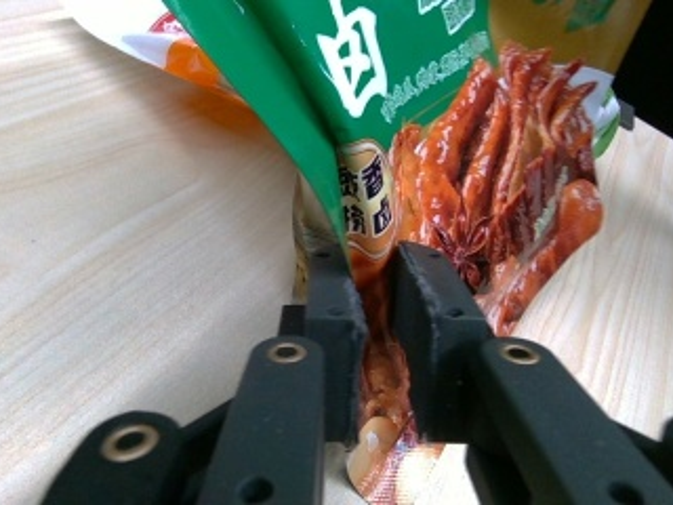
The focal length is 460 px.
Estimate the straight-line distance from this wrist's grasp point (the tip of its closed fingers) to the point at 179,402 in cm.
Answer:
6.4

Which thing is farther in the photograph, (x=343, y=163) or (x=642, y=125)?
(x=642, y=125)

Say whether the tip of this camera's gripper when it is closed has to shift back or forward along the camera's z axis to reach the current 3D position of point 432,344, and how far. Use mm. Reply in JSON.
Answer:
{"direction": "back", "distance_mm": 37}

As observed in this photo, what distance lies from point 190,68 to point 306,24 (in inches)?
5.23

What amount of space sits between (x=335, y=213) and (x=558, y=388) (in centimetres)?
4.8

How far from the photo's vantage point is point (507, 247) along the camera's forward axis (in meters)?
0.12

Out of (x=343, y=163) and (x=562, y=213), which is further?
(x=562, y=213)

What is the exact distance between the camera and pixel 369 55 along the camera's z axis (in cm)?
8.2

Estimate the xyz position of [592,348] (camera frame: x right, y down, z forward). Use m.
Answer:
(0.107, 0.040, 0.190)

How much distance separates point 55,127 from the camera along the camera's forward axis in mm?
173

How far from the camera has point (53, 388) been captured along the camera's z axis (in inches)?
4.65

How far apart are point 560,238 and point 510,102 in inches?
1.49

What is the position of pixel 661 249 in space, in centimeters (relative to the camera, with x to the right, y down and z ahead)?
(18.4, -0.2, 25.7)

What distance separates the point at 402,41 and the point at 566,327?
0.503 feet

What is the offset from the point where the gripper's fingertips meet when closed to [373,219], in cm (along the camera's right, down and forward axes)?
(-0.2, -1.4, -2.3)

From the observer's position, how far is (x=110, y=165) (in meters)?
0.17

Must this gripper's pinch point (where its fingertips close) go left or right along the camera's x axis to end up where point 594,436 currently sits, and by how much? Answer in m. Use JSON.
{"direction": "right", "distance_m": 0.021}

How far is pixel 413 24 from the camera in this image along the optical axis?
0.09 meters

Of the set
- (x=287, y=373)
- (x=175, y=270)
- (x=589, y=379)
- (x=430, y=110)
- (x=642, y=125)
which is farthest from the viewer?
(x=642, y=125)

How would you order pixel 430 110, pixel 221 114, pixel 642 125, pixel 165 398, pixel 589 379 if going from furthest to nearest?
pixel 642 125 → pixel 221 114 → pixel 589 379 → pixel 165 398 → pixel 430 110

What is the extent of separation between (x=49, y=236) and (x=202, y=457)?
113mm

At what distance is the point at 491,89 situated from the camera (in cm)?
11.4

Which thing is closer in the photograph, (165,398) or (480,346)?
(480,346)

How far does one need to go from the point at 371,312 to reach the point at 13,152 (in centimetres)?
14.5

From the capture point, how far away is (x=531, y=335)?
0.18 meters

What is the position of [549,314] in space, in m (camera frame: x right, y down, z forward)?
(0.091, 0.026, 0.195)

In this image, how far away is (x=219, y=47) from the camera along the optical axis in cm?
6.6
